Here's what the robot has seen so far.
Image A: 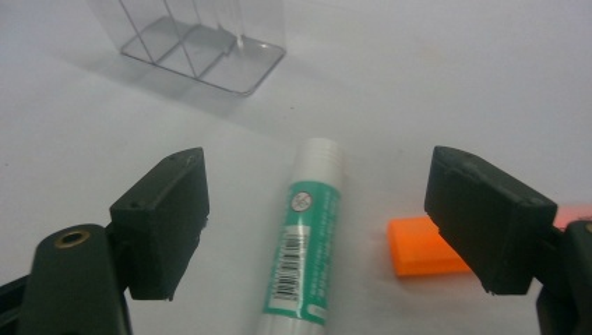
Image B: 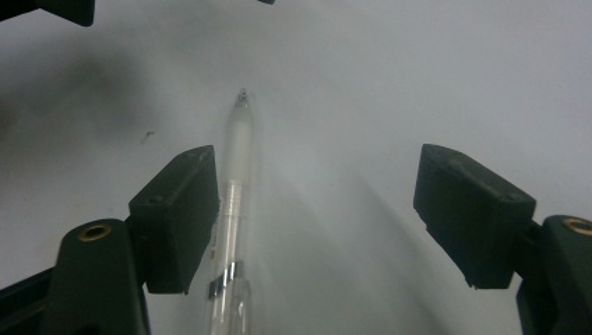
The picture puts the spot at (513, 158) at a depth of 13.1 centimeters.
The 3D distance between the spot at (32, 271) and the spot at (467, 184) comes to 15.0 centimeters.
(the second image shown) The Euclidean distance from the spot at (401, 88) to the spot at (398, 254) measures 8.7 centimeters.
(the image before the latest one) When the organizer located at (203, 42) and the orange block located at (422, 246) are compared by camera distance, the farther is the organizer.
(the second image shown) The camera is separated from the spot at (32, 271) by 11.3 centimeters.
